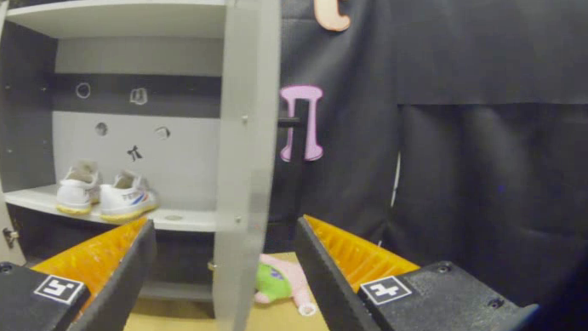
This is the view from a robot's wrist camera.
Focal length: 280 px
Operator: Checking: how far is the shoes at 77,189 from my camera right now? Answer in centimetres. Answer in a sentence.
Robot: The depth is 37.9 cm.
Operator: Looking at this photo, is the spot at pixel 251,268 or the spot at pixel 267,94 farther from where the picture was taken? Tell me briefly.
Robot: The spot at pixel 251,268, I'd say.
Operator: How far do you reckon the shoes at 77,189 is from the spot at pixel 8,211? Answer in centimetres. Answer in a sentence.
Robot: I get 22.0 cm.
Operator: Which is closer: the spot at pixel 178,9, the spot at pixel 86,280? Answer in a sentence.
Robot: The spot at pixel 86,280 is closer.
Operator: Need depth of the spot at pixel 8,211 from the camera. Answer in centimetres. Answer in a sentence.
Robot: It's 32.9 cm away.
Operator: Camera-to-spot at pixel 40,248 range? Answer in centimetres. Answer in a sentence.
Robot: It's about 43.8 cm away.
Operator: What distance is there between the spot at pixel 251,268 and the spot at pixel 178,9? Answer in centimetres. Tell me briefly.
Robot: Approximately 48.6 cm.
